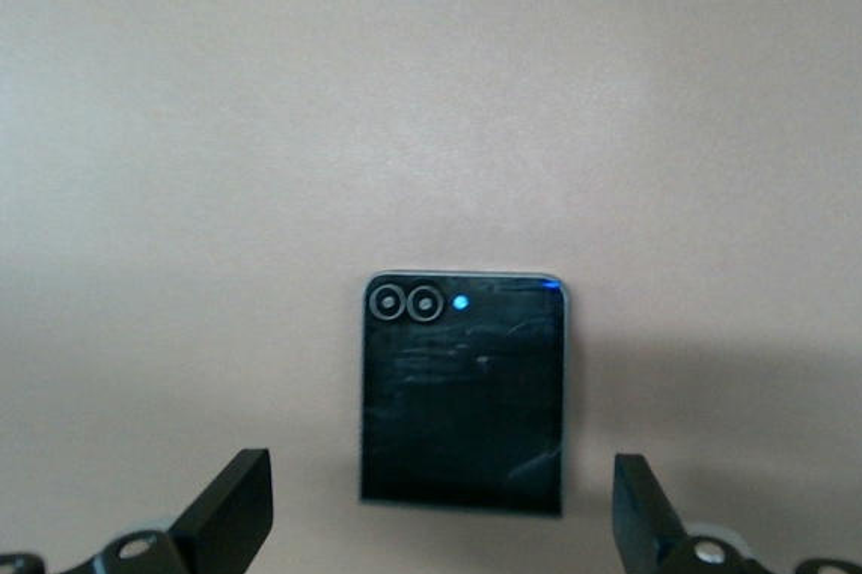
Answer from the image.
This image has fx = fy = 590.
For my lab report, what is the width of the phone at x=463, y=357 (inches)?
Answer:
3 in
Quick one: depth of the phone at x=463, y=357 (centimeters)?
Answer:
20 cm
